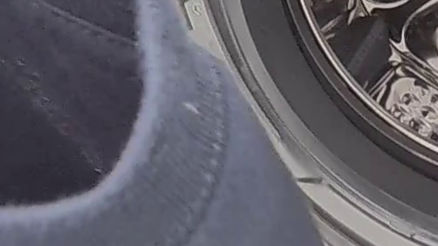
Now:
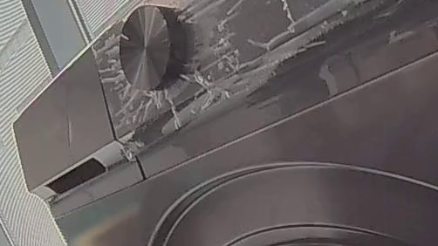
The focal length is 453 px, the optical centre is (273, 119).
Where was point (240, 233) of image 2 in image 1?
out of view
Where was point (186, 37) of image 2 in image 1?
out of view
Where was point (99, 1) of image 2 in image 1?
out of view
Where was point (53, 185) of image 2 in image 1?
out of view
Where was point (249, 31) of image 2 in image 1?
out of view
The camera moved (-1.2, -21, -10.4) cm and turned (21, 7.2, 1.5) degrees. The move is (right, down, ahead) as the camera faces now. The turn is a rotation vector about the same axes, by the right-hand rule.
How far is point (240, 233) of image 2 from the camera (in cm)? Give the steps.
Match in image 1: out of view, so can't triangulate
Estimated depth ≈ 33.7 cm
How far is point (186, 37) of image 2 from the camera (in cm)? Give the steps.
Match in image 1: out of view, so can't triangulate
Estimated depth ≈ 29.0 cm
